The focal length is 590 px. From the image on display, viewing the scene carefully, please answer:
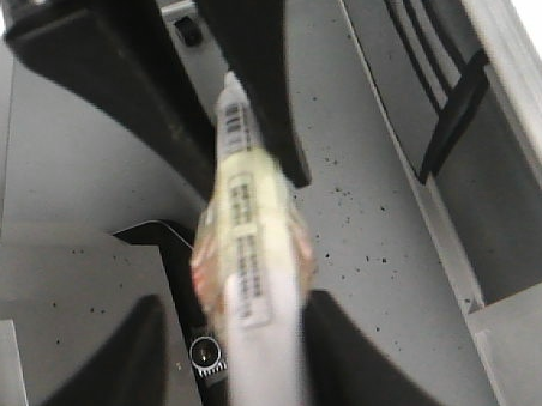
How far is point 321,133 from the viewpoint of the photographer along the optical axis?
117.4cm

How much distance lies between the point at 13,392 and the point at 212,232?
0.504 metres

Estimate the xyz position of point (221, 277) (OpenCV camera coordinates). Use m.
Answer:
(-0.009, 0.014, 0.112)

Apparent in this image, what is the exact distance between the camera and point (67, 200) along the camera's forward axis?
1201 mm

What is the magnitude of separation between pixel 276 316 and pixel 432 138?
489 millimetres

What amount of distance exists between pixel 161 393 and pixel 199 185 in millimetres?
54

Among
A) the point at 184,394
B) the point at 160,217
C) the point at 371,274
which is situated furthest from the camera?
the point at 160,217

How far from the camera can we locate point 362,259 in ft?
3.597

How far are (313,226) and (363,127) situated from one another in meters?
0.224

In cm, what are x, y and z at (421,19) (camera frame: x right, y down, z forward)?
(12.3, -15.1, 48.7)

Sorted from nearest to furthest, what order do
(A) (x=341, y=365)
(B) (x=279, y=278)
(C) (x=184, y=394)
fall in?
(A) (x=341, y=365)
(B) (x=279, y=278)
(C) (x=184, y=394)

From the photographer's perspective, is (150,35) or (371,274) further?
(371,274)

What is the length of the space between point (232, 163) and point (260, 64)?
0.026m

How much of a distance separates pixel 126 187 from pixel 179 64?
107.9 centimetres

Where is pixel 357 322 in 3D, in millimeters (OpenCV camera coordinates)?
(153, 212, 1068)

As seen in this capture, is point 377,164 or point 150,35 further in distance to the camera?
point 377,164

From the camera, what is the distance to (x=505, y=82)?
29.2 centimetres

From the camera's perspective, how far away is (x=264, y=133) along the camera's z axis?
13.9 centimetres

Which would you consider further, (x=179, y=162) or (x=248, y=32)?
(x=179, y=162)

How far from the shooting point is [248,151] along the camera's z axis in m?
0.140

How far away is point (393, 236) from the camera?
1.102 m

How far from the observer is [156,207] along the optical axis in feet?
3.856

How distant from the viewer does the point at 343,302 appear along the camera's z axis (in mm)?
1080
